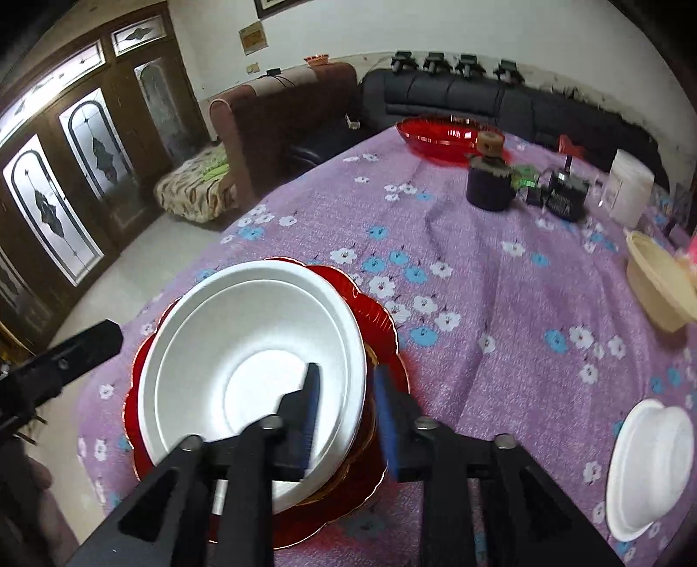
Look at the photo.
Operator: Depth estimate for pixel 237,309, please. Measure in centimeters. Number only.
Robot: 17.7
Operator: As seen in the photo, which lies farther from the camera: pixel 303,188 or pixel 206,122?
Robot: pixel 206,122
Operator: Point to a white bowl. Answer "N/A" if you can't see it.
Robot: 243,349
